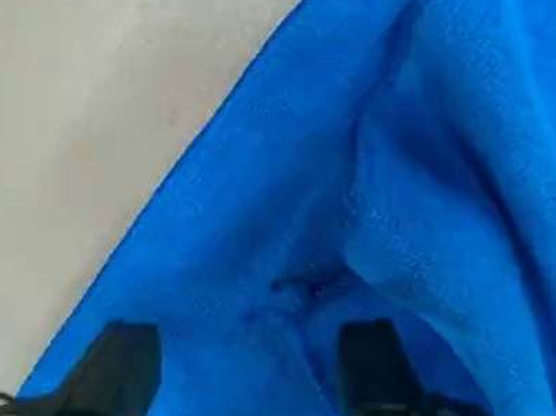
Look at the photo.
Q: I want to know how far pixel x=122, y=147 is from the camera. Roughly is fine. Tell me briefly.
A: Maybe 18 cm.
Q: What's the distance to pixel x=259, y=167 from the camera position? Roughly is fine. Tell me briefly.
A: Looks like 18 cm.
Q: Need depth of pixel x=423, y=129 from the camera. Roughly is fine. Tell me briefly.
A: Depth: 17 cm.
Q: Compute the norm of the vector from pixel x=122, y=147 to pixel x=368, y=186. Roughly is fine. Tell me briefly.
A: About 8 cm, straight-line.
